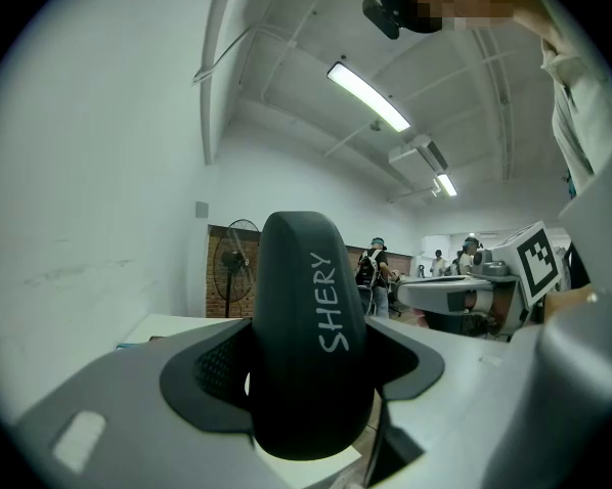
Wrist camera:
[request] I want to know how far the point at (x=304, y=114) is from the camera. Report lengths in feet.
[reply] 5.9
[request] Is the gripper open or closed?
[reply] It looks closed.
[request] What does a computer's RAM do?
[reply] Temporarily holds data in use.
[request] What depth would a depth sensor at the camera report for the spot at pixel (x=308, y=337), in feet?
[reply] 0.3
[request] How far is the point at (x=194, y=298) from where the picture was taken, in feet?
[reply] 4.9
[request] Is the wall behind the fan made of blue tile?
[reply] No, it's red-brown brick and white.
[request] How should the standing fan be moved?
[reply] Switch it off and unplug it, then hold it by its pole and keep fingers away from the blades.
